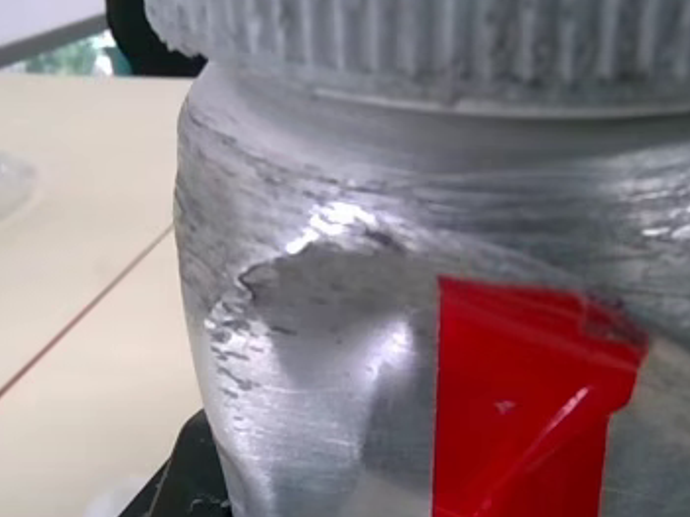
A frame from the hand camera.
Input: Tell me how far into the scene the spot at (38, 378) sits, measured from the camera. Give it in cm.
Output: 31 centimetres
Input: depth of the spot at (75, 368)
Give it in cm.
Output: 31 centimetres
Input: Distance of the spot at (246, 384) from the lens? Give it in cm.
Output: 6 centimetres
